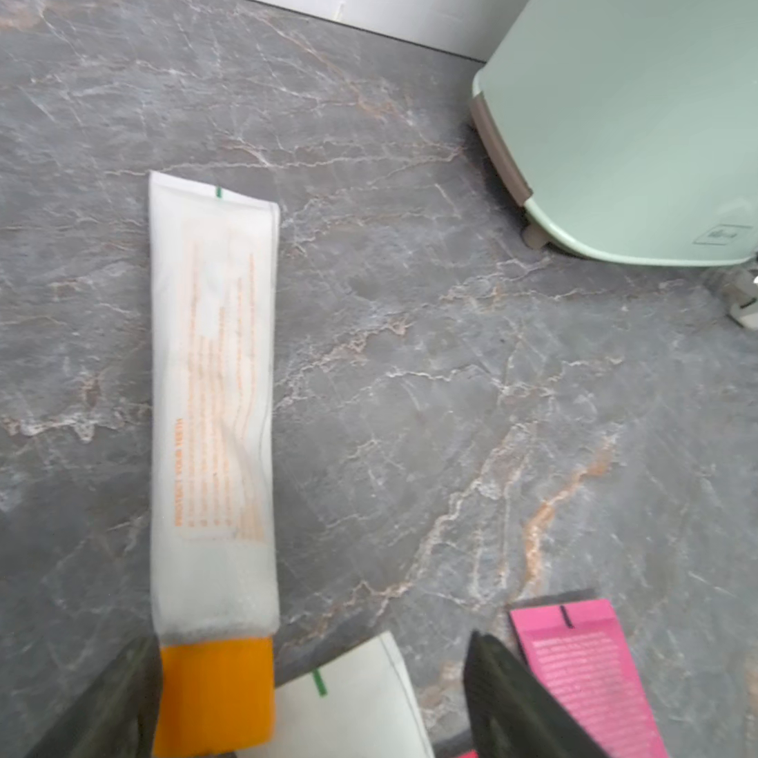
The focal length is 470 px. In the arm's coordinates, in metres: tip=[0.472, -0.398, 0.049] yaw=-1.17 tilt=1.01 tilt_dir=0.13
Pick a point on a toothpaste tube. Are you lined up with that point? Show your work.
Toothpaste tube: at (211, 404)
Going straight down, the gripper lands at: (283, 655)
Offset right in the image ~ -0.022 m
Offset up in the image ~ 0.058 m
Image right, in the arm's axes = (cos(yaw), sin(yaw)) = (cos(-1.17), sin(-1.17)) = (0.390, -0.921)
Image up, in the arm's axes = (-sin(yaw), cos(yaw)) = (0.921, 0.390)
Move = offset right * image right + offset up * image up = -0.022 * (0.390, -0.921) + 0.058 * (0.921, 0.390) = (0.045, 0.043) m
New position = tip + move = (0.472, -0.398) + (0.045, 0.043) = (0.517, -0.355) m
Length of the move = sqrt(0.045**2 + 0.043**2) = 0.062 m
Lined up (within 0.02 m)? 0.062 >= 0.02, so no
